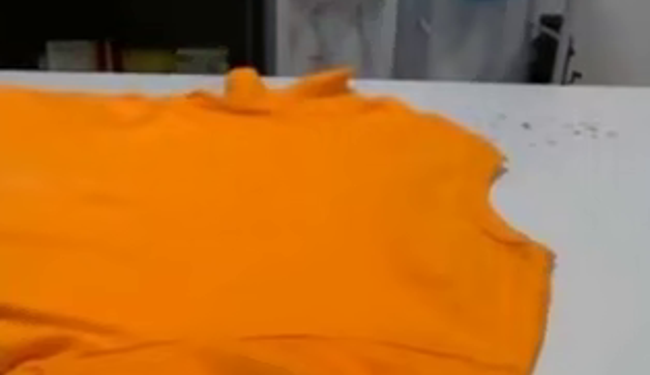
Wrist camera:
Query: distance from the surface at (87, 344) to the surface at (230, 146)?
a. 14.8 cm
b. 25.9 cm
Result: b.
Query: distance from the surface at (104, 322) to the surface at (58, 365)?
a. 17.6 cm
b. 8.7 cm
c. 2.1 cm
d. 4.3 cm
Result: d.
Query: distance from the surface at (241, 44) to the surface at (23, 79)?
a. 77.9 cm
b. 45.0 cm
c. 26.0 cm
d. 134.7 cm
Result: d.
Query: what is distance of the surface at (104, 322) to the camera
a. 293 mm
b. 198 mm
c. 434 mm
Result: a.
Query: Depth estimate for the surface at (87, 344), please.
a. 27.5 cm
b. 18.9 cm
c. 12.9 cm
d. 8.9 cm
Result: a.
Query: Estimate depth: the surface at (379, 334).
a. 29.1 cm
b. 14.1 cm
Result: a.
